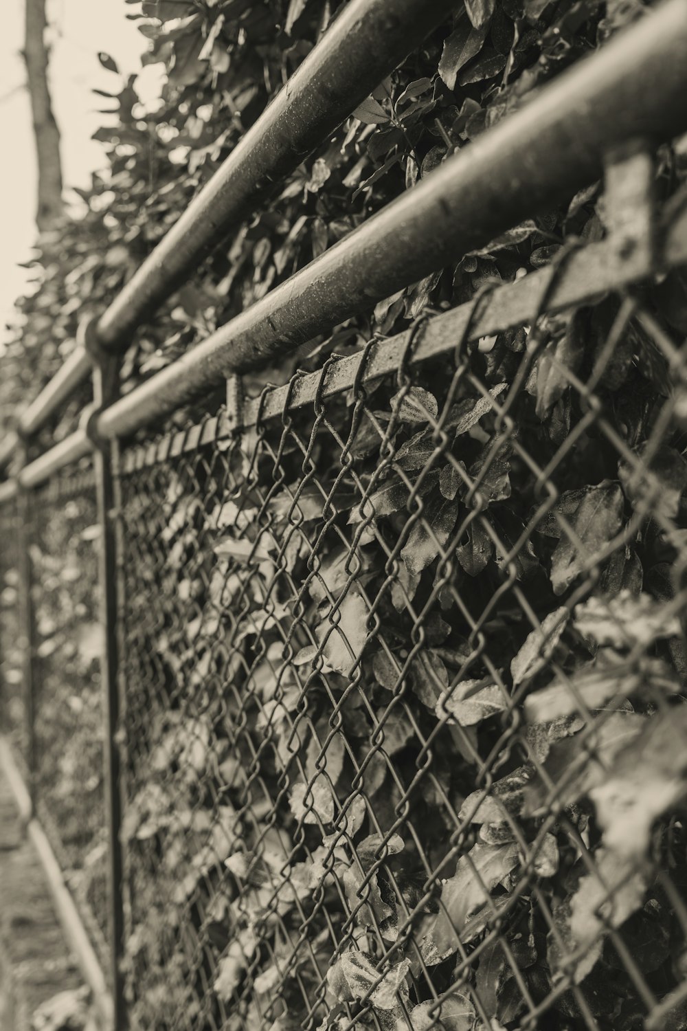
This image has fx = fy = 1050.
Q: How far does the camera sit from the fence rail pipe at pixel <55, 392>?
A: around 95.4 inches
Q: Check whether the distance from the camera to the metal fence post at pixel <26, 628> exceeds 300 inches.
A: no
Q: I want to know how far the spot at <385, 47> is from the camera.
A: around 46.6 inches
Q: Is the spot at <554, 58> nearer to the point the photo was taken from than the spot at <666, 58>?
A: no
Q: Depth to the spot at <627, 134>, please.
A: around 38.9 inches
